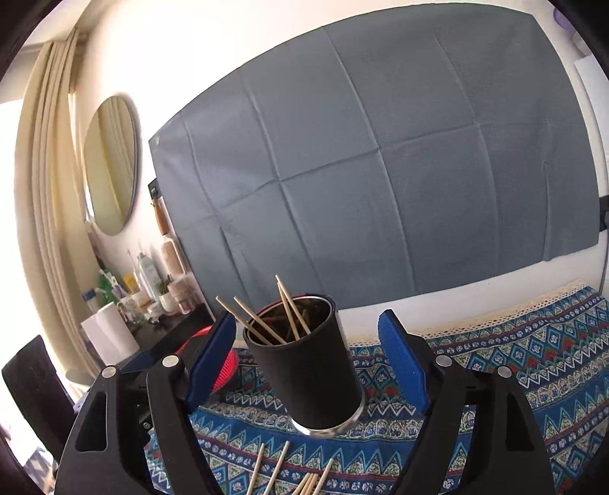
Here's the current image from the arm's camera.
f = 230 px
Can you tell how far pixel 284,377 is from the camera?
21.5cm.
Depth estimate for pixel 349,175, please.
41.6cm.
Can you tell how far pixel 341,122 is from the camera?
38.6cm.
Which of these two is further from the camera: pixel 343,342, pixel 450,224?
Pixel 450,224.
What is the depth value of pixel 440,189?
36.6cm.
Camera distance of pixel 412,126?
34.5cm.
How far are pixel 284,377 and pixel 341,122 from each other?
42.0cm.
